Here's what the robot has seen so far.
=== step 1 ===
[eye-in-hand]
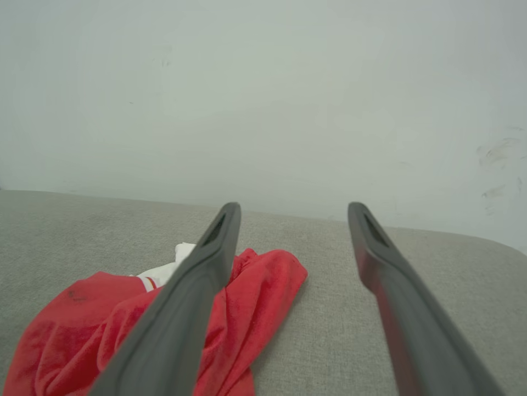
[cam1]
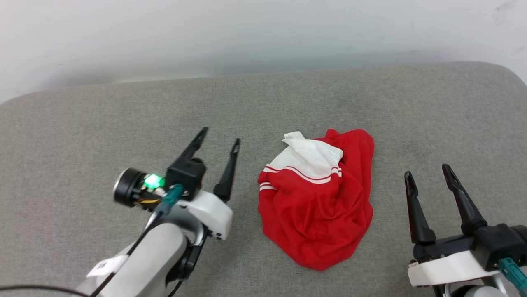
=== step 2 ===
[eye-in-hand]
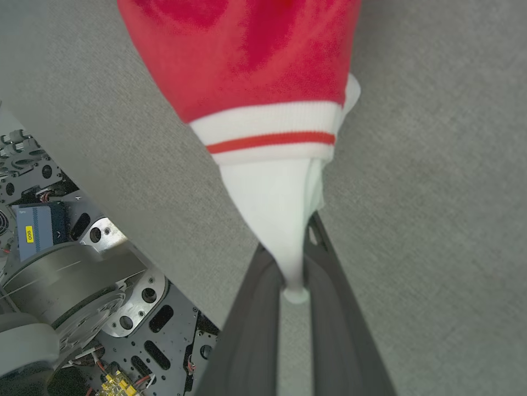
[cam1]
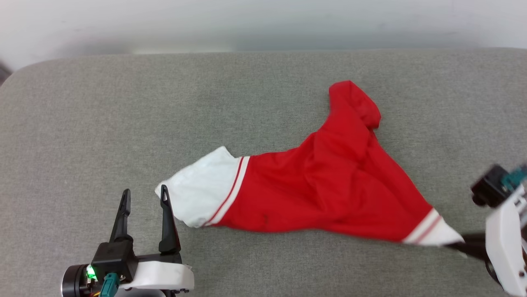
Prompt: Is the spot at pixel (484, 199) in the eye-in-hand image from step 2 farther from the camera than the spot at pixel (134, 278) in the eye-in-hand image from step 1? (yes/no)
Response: no

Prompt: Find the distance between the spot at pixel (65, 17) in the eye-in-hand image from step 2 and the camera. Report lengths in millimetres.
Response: approximately 207 mm

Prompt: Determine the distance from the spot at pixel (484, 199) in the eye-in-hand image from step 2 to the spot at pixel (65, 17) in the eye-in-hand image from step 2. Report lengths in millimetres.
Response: approximately 316 mm

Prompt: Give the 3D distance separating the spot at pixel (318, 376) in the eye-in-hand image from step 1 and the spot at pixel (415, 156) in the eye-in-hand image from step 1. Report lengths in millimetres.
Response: approximately 514 mm

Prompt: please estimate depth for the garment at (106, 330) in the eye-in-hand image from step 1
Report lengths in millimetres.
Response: approximately 182 mm

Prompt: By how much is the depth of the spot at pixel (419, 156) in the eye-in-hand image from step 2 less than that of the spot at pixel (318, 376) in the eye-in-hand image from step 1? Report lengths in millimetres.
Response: 71 mm

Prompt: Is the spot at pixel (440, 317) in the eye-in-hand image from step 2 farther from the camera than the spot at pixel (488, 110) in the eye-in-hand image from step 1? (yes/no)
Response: no

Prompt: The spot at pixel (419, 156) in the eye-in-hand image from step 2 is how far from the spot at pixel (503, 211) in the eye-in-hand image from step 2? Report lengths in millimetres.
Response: approximately 57 mm

